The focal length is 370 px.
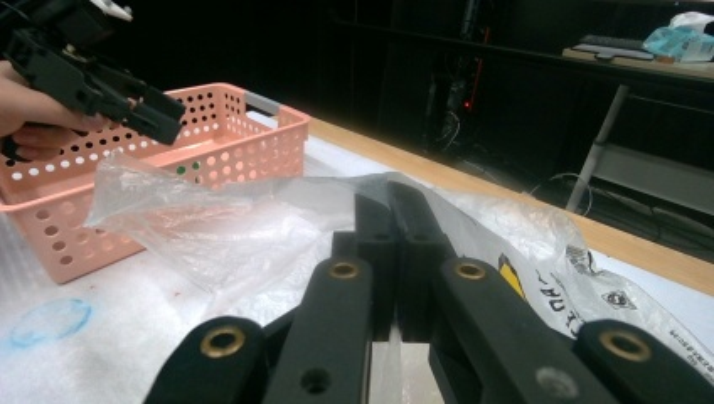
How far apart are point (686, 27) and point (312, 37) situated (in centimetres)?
113.1

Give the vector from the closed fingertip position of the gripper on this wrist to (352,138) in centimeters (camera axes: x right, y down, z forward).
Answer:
(-1.5, -11.4, 51.2)

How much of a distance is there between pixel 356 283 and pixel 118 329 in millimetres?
275

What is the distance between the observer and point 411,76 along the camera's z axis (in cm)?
161.1

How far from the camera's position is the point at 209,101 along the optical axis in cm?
53.5

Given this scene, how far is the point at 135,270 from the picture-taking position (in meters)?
0.320

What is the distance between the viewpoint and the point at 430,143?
77.31 inches

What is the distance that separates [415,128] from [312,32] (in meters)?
0.667

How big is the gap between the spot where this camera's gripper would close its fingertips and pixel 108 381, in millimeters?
234

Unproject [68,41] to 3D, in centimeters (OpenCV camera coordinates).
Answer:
(-23.3, -13.0, 29.3)

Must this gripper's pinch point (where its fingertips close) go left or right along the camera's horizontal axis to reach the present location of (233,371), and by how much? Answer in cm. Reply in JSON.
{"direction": "left", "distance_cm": 2.6}

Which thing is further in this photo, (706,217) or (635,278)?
(706,217)

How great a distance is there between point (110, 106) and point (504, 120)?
74.06 inches

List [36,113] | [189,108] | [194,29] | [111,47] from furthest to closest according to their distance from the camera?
1. [194,29]
2. [111,47]
3. [189,108]
4. [36,113]

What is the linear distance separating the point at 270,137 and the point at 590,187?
1530mm

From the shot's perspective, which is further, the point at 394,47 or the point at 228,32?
the point at 394,47

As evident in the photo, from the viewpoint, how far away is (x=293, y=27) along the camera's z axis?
131.1 cm

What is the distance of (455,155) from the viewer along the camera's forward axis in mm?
2070

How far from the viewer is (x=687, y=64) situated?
3.050ft

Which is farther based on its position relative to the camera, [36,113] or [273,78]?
[273,78]

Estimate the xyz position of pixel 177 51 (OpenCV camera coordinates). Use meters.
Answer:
(-0.493, -0.415, 1.004)

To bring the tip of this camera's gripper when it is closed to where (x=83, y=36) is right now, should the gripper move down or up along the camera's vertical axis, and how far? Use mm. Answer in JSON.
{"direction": "up", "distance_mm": 141}

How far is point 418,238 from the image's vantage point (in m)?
0.082

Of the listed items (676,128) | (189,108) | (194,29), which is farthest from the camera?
(676,128)

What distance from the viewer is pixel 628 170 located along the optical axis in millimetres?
1420

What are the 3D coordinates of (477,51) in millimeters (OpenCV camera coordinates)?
(349, -435, 1053)

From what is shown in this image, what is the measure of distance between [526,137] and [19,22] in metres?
1.852
